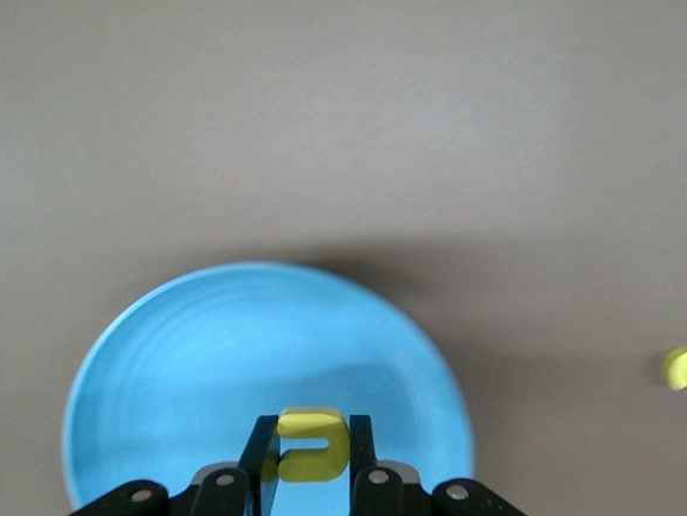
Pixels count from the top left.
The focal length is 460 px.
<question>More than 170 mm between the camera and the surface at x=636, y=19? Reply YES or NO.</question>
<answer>YES</answer>
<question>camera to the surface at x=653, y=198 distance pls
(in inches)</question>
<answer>8.7 in</answer>
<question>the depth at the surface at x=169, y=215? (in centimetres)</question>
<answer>23.3 cm</answer>
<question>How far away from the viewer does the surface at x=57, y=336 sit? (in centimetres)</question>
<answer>24.4 cm</answer>
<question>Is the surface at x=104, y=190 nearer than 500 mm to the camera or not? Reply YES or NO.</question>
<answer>YES</answer>
